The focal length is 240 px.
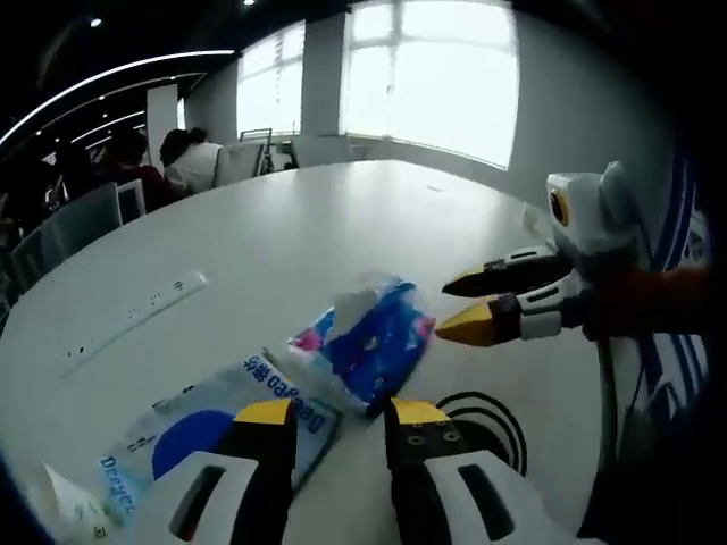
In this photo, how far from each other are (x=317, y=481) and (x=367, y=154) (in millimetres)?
2347

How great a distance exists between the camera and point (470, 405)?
0.593ft

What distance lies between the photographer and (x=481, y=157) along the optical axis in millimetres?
1501

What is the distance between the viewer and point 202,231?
1.443ft

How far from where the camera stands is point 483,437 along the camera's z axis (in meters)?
0.155

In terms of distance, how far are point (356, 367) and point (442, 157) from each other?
1971mm

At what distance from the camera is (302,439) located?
15.4cm

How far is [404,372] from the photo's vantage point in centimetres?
21.0

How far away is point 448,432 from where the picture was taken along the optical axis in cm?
7.3

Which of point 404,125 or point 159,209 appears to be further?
point 404,125

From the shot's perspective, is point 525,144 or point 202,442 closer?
point 202,442

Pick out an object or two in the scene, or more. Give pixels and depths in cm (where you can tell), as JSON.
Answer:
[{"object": "blue tissue pack", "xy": [368, 342], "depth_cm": 20.7}, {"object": "coiled black cable", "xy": [508, 413]}, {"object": "tabletop", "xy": [341, 215], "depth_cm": 48.1}, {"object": "flush power strip", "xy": [134, 318]}, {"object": "blue-and-white wipes pack", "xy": [205, 430], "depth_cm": 14.0}]

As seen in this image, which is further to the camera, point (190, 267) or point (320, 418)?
point (190, 267)

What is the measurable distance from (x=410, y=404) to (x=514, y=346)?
0.210m

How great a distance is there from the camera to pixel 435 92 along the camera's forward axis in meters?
1.389

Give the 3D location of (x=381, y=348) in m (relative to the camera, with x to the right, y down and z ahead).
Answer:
(0.022, 0.053, 0.208)

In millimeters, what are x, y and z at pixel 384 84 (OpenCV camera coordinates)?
(259, -1834, 1578)

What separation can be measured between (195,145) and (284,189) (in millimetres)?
842
